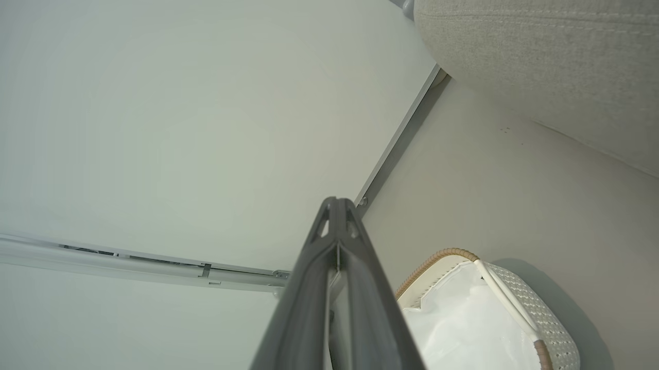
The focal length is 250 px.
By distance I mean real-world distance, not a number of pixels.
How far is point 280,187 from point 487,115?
58.5 centimetres

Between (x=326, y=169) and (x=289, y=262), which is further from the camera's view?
(x=289, y=262)

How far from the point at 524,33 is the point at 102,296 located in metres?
0.989

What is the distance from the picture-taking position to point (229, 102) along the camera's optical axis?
631 millimetres

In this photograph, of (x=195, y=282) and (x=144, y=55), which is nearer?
(x=144, y=55)

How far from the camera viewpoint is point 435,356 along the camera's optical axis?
472mm

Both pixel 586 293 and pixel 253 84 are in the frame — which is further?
pixel 253 84

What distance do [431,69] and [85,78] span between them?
83.1 cm

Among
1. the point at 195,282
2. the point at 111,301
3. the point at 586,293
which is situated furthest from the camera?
the point at 195,282

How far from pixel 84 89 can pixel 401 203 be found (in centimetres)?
85.4

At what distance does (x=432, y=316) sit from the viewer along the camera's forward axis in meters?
0.487

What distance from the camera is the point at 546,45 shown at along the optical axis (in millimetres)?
185

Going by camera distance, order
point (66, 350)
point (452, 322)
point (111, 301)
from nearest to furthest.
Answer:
point (452, 322) < point (66, 350) < point (111, 301)

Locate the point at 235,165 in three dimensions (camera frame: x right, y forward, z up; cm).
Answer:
(-26.9, 72.6, 5.5)

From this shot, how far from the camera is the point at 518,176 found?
1.565 feet

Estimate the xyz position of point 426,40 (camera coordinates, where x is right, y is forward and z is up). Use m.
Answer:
(0.142, 0.362, 0.210)

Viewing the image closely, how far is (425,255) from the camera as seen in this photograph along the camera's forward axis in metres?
0.638

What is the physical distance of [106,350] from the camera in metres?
0.570

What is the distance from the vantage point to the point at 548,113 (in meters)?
0.266

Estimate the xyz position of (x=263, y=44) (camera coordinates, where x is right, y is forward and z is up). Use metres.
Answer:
(-0.149, 0.576, 0.323)

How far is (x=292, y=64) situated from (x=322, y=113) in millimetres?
143

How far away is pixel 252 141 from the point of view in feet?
2.287

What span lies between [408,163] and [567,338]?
55.7 cm
